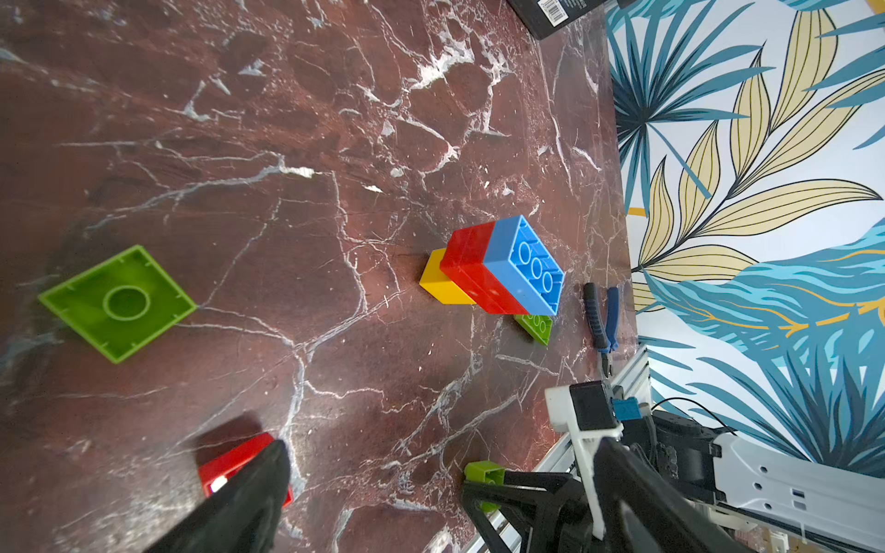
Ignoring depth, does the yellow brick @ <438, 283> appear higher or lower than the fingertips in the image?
Higher

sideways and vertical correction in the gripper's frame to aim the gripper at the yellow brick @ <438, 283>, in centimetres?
left: 0.3, down: 2.6

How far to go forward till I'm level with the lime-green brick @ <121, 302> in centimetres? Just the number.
4.5

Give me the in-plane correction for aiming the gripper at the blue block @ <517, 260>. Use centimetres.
right: 4.6, up: 1.1

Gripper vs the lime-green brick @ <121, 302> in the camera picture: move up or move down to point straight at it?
up

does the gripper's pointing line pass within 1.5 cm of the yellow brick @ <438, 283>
Nope

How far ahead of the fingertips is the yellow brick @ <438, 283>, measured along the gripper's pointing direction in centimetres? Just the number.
15.1

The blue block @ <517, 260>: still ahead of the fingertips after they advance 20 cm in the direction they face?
Nope

